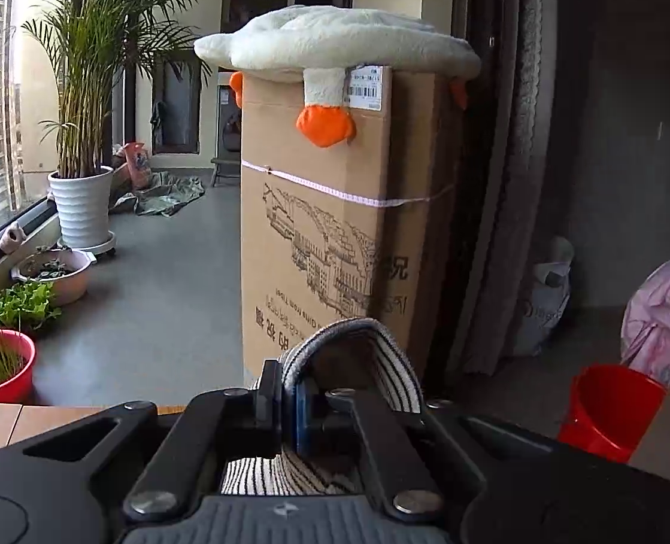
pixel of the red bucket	605,410
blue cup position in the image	not in frame
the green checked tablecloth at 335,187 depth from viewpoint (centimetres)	not in the image
